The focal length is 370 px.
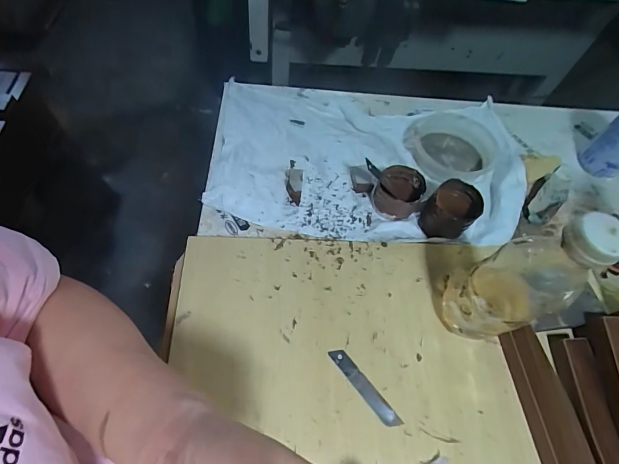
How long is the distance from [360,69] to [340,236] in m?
1.25

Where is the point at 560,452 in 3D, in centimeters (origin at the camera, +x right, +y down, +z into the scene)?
(25.3, 22.5, 39.0)

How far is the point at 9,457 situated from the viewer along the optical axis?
16.3 cm

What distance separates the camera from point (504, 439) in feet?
1.33

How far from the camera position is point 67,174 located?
153.6 centimetres

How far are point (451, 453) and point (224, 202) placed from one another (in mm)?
401

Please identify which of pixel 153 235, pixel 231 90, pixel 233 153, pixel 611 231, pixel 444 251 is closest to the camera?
pixel 611 231

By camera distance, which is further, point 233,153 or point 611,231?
point 233,153

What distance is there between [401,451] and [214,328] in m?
0.24

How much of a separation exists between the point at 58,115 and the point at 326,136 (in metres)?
1.43

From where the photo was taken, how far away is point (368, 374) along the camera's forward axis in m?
0.42

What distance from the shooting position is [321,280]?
469mm

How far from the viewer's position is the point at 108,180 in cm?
154.5

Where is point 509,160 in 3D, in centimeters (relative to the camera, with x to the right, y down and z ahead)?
(30.9, -11.2, 59.1)

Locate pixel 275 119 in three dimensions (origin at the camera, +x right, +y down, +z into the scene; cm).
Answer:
(-5.9, -18.9, 61.5)

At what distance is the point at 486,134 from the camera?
68.7 cm

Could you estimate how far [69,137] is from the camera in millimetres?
1505

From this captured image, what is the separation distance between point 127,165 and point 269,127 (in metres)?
1.19

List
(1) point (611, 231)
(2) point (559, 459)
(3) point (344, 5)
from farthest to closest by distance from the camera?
1. (3) point (344, 5)
2. (2) point (559, 459)
3. (1) point (611, 231)

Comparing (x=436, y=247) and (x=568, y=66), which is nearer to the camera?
(x=436, y=247)

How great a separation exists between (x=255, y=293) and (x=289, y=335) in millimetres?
65

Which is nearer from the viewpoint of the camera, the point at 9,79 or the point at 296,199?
the point at 296,199

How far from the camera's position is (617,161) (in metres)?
0.60
